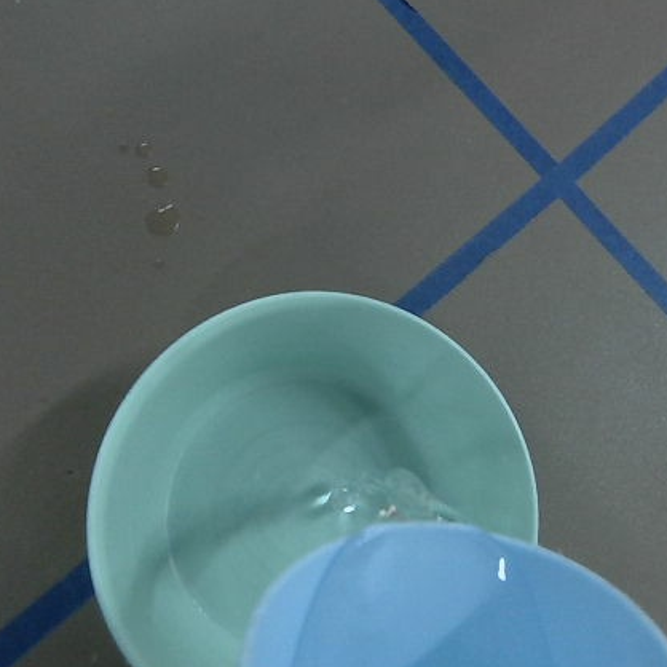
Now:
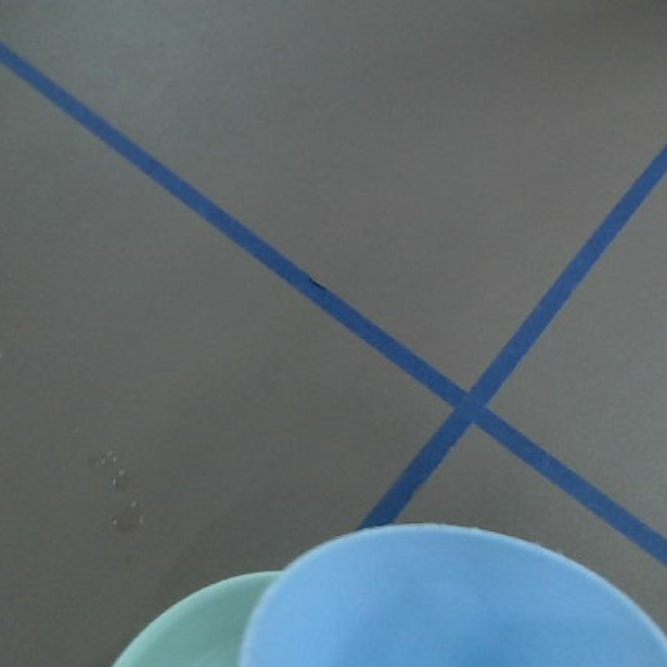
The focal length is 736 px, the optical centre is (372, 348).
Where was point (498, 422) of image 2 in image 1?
[586, 202]
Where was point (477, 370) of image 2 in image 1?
[573, 142]
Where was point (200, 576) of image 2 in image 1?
[238, 300]
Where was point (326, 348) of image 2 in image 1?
[408, 79]
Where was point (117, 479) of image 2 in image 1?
[151, 175]
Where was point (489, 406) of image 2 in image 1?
[579, 183]
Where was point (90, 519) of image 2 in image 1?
[116, 213]
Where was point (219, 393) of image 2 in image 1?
[279, 103]
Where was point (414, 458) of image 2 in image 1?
[489, 222]
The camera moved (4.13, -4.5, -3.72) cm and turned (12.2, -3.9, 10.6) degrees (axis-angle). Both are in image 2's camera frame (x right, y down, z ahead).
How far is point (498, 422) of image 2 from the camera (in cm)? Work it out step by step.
In image 1: (586, 202)
Lens distortion: small
Corrected for the turn = (586, 202) rotated by (-12.2, 3.9, -10.6) degrees = (619, 317)
Shift in x = 619 - 498 = 121 px
Pixels from centre = 619 - 372 = 247 px
Depth = (focal length * move right - pixels from centre * move ahead) / shift = (736 * 4.13 - 247 * (-3.72)) / 121 = (3039.68 - (-918.84)) / 121 = 3958.52 / 121 = 32.7 cm
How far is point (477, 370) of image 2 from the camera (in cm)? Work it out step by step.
In image 1: (573, 142)
Lens distortion: small
Corrected for the turn = (573, 142) rotated by (-12.2, 3.9, -10.6) degrees = (592, 264)
Shift in x = 592 - 477 = 115 px
Pixels from centre = 592 - 372 = 220 px
Depth = (focal length * move right - pixels from centre * move ahead) / shift = (736 * 4.13 - 220 * (-3.72)) / 115 = (3039.68 - (-818.4)) / 115 = 3858.08 / 115 = 33.5 cm
